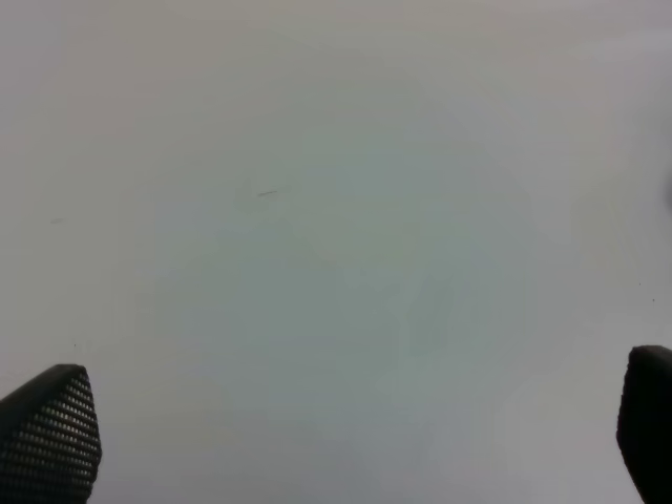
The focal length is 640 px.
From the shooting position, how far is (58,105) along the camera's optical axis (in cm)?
49.6

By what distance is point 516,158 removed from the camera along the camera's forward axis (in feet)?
1.539

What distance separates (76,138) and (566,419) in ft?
1.268

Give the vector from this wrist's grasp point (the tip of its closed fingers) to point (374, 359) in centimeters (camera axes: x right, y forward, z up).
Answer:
(1.7, 26.3, -3.6)

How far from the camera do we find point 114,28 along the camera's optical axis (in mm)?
545

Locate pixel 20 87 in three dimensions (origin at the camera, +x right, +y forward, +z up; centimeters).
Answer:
(-25.0, 50.7, 13.0)

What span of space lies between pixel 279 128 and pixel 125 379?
0.707ft

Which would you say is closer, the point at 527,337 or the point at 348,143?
the point at 527,337

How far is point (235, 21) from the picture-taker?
55.1 cm

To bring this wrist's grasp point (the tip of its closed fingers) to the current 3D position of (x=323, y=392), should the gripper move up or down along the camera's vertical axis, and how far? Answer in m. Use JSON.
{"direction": "down", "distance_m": 0.053}

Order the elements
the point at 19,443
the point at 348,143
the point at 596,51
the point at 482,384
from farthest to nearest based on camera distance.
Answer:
the point at 596,51, the point at 348,143, the point at 482,384, the point at 19,443

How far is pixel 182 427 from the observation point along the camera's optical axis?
0.360 meters

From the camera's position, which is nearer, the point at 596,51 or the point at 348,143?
the point at 348,143

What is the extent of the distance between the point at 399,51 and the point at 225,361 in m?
0.299

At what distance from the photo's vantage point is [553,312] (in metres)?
0.400

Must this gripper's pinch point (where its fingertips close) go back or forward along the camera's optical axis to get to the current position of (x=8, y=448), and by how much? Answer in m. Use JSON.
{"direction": "back", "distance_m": 0.028}

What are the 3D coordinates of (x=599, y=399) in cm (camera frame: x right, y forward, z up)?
(14.9, 37.0, -8.4)

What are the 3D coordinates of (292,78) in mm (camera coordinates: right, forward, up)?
(-37, 514, 140)

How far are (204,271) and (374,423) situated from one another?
0.481ft

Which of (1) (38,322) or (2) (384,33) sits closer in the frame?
(1) (38,322)

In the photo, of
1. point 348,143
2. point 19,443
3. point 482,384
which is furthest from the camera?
point 348,143

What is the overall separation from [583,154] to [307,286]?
0.746 feet

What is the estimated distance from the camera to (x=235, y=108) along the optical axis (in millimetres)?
495

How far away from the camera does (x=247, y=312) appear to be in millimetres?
400

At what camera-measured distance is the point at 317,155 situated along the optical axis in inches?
18.50

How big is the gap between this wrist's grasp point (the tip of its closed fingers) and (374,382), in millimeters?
260

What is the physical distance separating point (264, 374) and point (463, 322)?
12.6 cm
